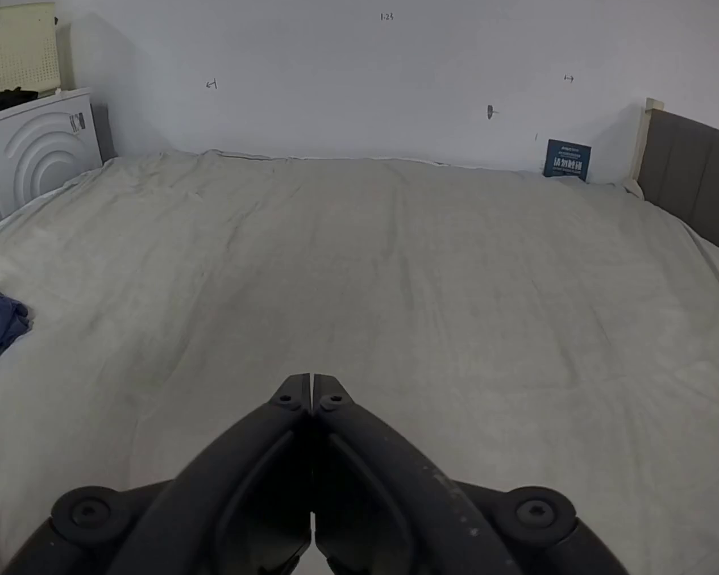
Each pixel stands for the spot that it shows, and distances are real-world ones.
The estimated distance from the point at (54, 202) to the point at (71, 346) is 69.4 centimeters.
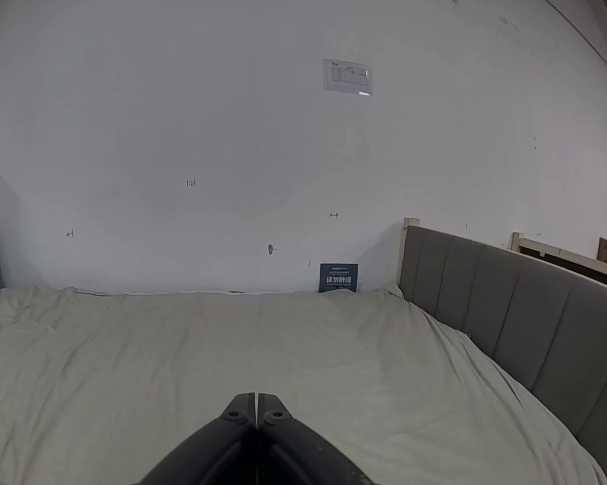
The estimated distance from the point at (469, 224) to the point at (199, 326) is 138.4 centimeters.
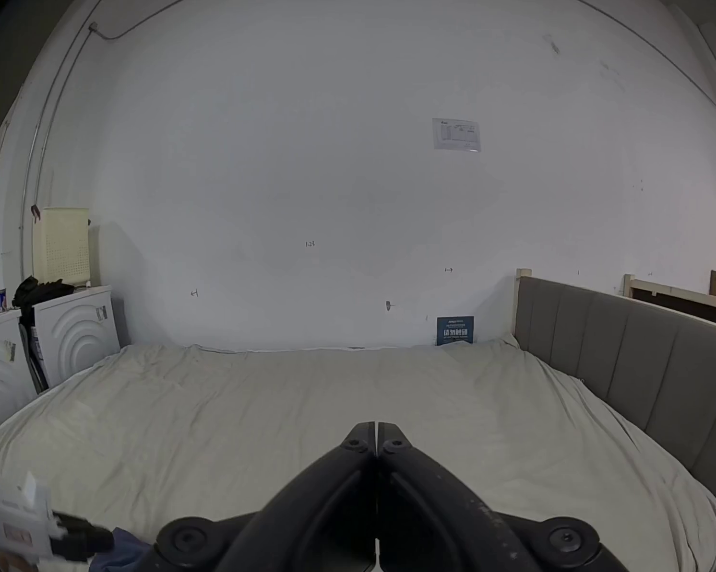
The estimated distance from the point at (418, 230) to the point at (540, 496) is 105.7 centimeters.
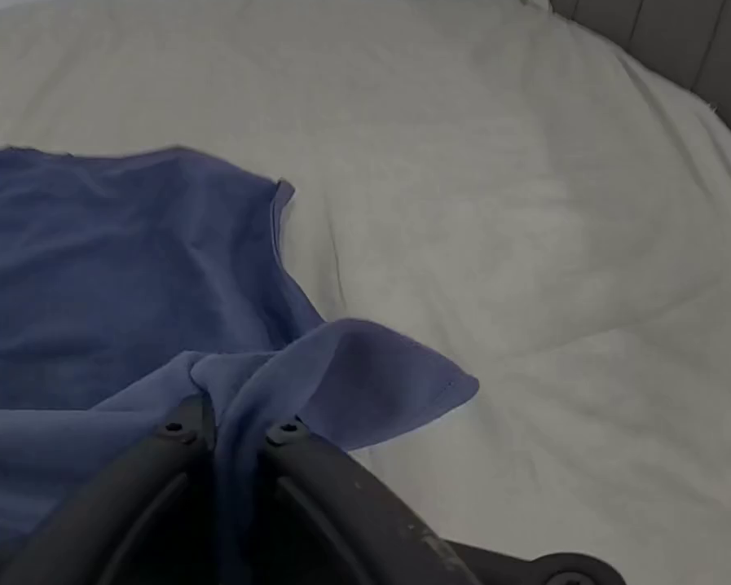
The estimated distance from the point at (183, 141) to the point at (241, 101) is 8.4 centimeters.
